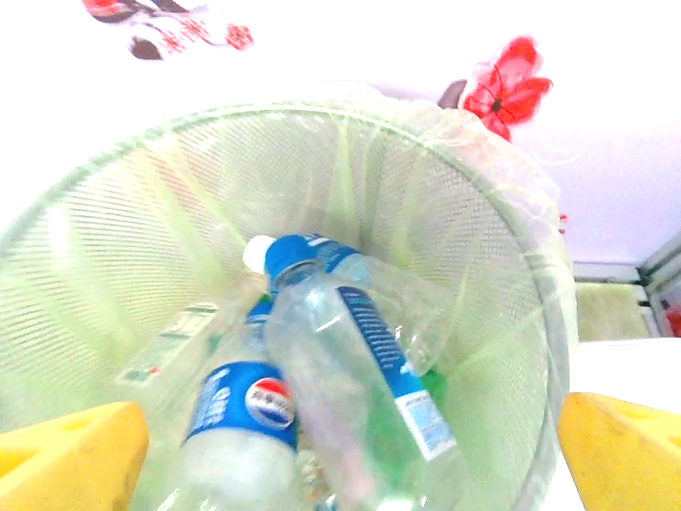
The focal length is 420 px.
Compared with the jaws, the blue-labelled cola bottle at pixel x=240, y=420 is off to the left.
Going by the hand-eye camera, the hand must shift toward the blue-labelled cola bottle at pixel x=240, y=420 down.
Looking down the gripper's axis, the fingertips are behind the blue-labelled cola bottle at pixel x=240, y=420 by 2.8 inches.
